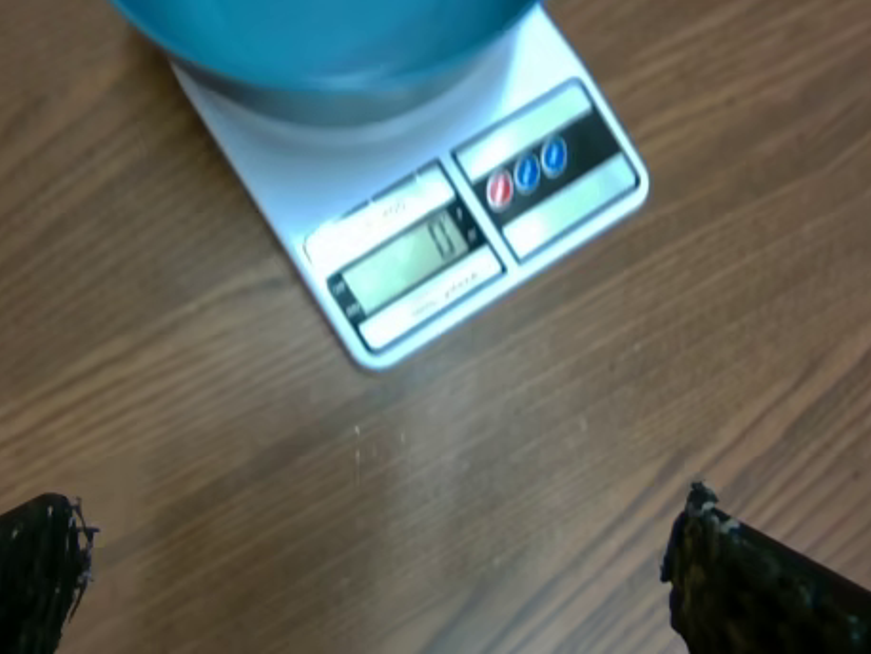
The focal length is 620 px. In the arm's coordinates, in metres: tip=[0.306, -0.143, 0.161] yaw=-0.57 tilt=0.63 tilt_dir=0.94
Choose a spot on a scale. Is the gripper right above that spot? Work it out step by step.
Scale: pixel (425, 206)
Going straight down, the gripper lands at: (362, 463)
Error right in the picture ~ 0.025 m
Error up in the picture ~ 0.106 m
Picture right, in the arm's axes = (cos(yaw), sin(yaw)) = (cos(-0.57), sin(-0.57)) = (0.842, -0.540)
Picture up, in the arm's axes = (-sin(yaw), cos(yaw)) = (0.540, 0.842)
Move = error right * picture right + error up * picture up = 0.025 * (0.842, -0.540) + 0.106 * (0.540, 0.842) = (0.078, 0.076) m
Goal = tip + move = (0.306, -0.143) + (0.078, 0.076) = (0.384, -0.067) m
Distance to move = sqrt(0.078**2 + 0.076**2) = 0.109 m
Lined up (within 0.02 m)? 0.109 >= 0.02, so no
